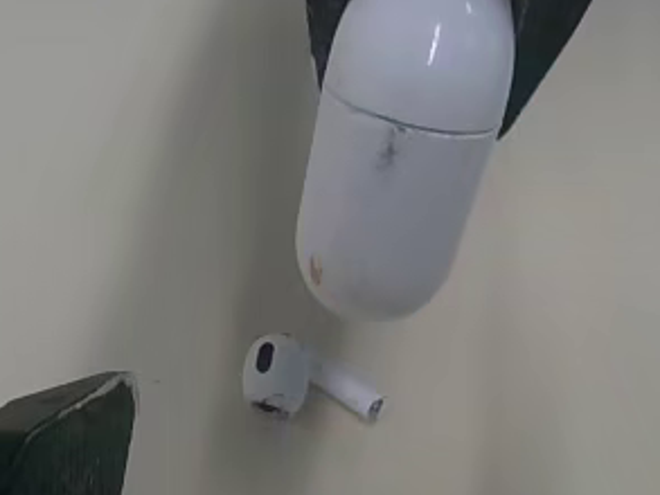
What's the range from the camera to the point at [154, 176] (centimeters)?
23.1 cm
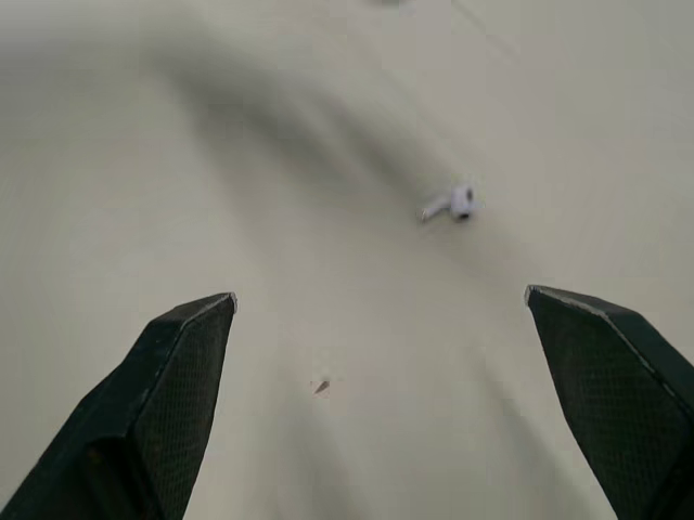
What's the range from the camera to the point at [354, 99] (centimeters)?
28.0 cm
